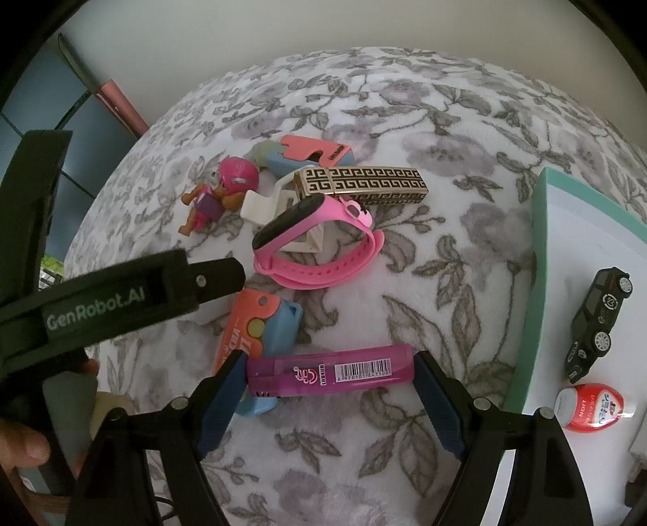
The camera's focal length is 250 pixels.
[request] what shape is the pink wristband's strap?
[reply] a closed loop
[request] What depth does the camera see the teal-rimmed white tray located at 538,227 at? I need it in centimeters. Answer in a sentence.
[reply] The teal-rimmed white tray located at 538,227 sits about 10.4 cm away.
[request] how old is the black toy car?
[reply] can't tell from the photo
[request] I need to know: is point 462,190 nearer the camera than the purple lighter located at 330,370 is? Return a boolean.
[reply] false
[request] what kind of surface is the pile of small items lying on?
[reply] white fabric with a grey floral print
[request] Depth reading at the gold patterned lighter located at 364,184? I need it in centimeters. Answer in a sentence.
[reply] It's roughly 12.9 cm from the lens.
